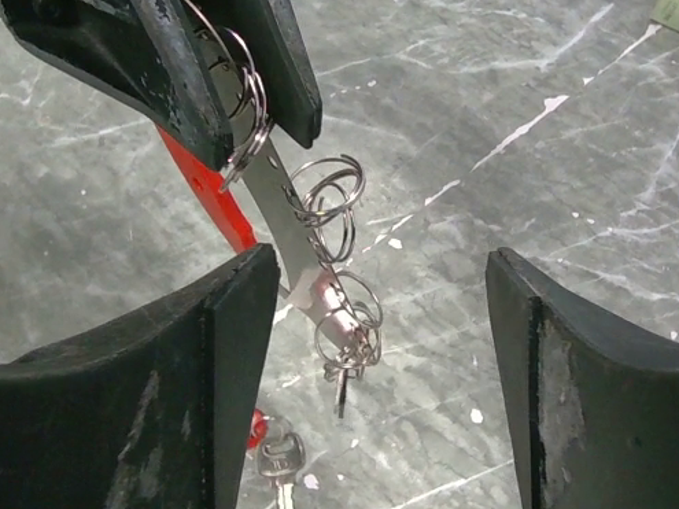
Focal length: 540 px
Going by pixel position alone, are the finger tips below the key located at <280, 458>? no
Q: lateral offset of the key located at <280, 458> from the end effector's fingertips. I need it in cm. left: 6.2cm
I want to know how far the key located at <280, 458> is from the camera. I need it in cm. ~28.5cm
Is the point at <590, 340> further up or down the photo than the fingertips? down
